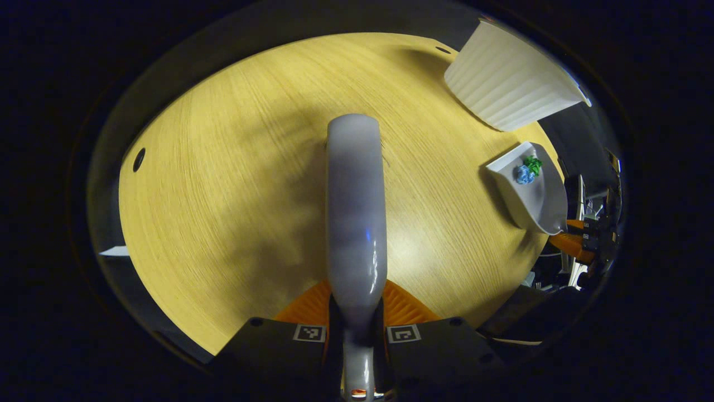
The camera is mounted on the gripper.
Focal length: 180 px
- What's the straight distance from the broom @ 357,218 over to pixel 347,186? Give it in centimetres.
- Straight-line distance, the broom @ 357,218 to pixel 347,186: 2.2 cm.
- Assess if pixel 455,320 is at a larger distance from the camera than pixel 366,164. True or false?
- False.
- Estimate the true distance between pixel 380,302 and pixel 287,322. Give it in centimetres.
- The estimated distance from pixel 287,322 to pixel 380,302 is 5.9 cm.
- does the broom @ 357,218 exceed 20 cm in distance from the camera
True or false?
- False.
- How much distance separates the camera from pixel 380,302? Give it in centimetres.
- The camera is separated from pixel 380,302 by 9.7 cm.
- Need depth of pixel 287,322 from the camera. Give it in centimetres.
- The z-distance from the camera to pixel 287,322 is 6.9 cm.
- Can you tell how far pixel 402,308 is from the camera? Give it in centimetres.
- Judging by eye, pixel 402,308 is 9.1 cm from the camera.
